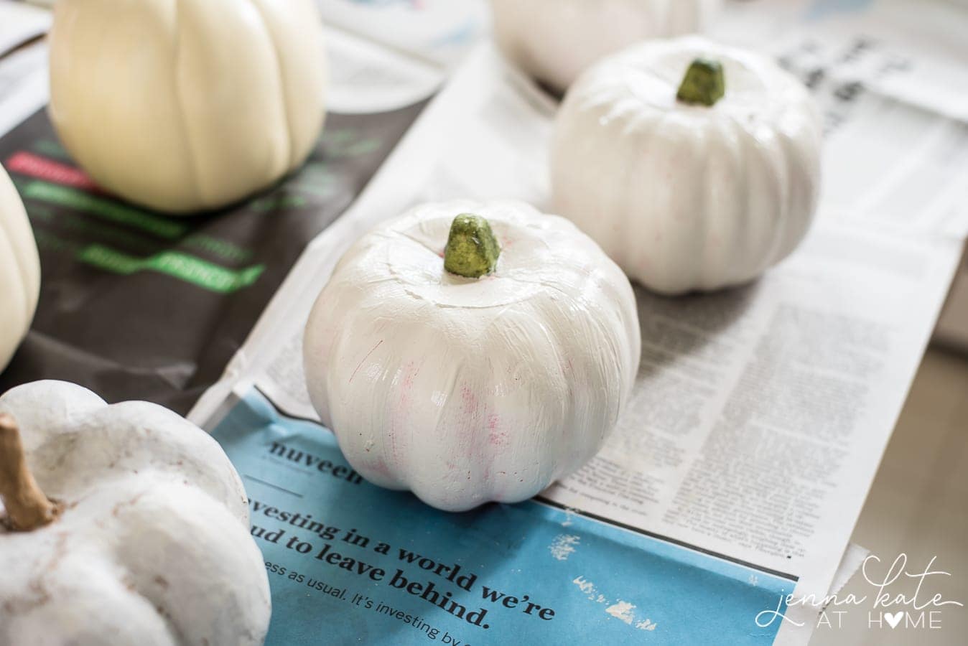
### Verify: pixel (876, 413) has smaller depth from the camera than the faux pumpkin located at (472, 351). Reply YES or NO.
NO

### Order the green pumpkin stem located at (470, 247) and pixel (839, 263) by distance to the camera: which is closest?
The green pumpkin stem located at (470, 247)

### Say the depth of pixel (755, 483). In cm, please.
57.8 cm

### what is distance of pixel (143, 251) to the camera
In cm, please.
68.3 cm

